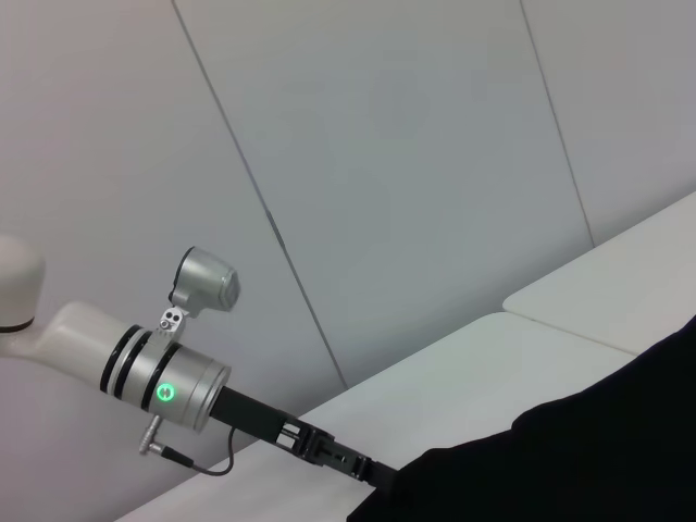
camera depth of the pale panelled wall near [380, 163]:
783 millimetres
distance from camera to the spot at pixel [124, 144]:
695 millimetres
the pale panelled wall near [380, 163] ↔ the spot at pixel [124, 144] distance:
285 millimetres
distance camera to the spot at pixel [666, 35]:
856 millimetres
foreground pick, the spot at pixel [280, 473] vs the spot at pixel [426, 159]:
the spot at pixel [280, 473]
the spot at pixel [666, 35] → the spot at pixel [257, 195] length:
566 millimetres
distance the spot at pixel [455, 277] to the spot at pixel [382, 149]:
192 millimetres
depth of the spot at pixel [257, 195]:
748 millimetres
